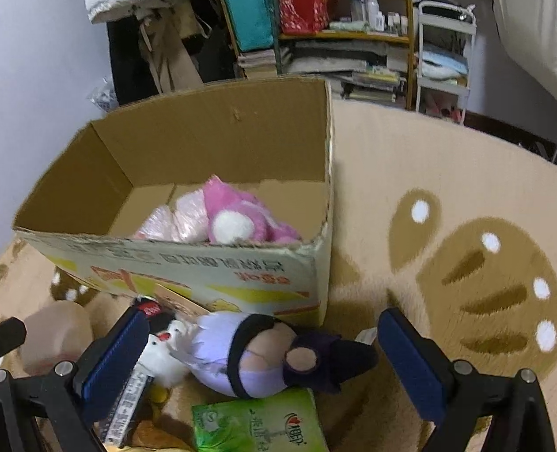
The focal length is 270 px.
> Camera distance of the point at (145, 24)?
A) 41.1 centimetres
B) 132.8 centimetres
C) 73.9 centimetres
C
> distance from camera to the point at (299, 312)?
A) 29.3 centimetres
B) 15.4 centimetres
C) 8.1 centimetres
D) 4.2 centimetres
B
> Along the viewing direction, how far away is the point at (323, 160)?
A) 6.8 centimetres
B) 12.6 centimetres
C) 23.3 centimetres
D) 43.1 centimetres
C
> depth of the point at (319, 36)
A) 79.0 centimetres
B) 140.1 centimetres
A
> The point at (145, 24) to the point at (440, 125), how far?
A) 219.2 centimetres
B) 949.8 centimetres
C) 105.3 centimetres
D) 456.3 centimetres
C
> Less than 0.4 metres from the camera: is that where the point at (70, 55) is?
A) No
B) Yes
A
